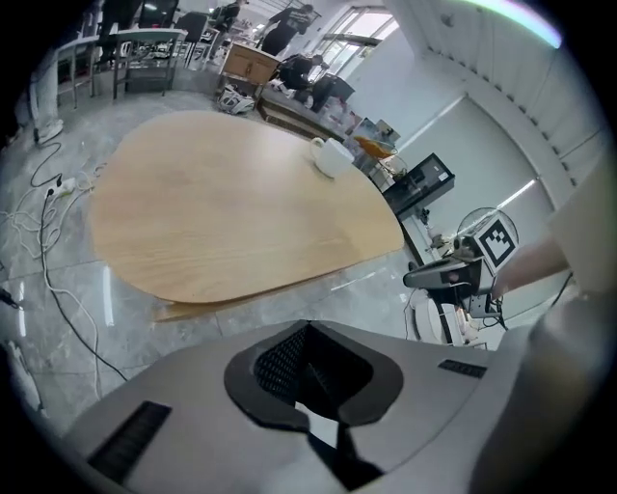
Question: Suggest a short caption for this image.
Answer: White cup on a wooden table

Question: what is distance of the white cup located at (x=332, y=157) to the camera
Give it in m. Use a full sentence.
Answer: The camera sees the white cup located at (x=332, y=157) at a depth of 0.40 metres.

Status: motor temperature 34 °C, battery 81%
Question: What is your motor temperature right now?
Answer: My motor temperature is 34 °C.

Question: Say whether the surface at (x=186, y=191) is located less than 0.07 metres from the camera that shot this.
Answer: no

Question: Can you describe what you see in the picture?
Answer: A fisheye view over a gripper shows a rounded wooden table with a white cup near its far edge, with people and equipment in the room behind it.

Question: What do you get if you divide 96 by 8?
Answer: 12

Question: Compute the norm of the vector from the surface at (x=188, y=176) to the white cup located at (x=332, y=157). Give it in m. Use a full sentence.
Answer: The 3D distance between the surface at (x=188, y=176) and the white cup located at (x=332, y=157) comes to 0.37 metres.

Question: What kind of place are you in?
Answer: I'm in a bright indoor workspace that looks like a lab or workshop, with a shiny grey tiled floor.

